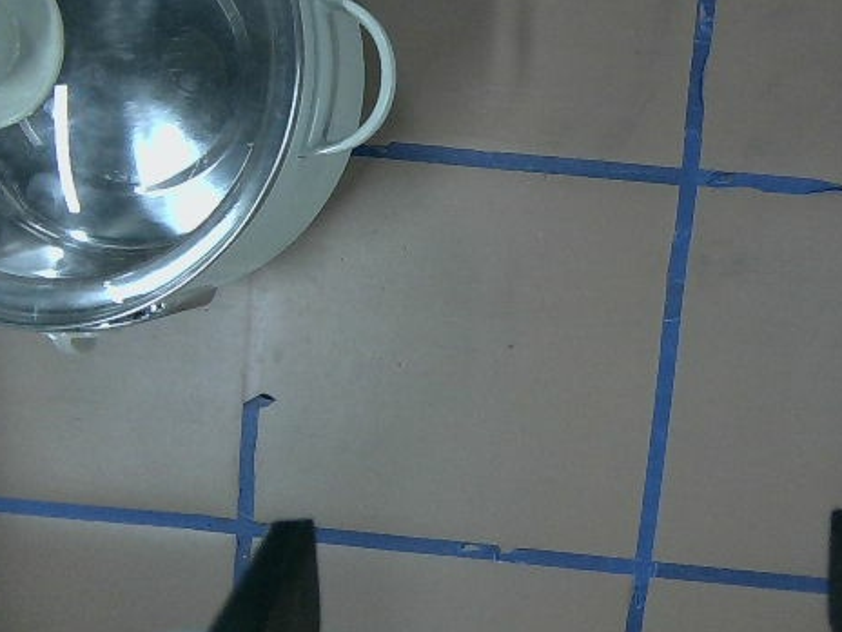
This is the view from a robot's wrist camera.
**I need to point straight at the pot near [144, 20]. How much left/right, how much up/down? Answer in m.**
Left by 0.203 meters / up by 0.135 meters.

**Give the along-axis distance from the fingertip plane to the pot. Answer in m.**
About 0.302 meters.

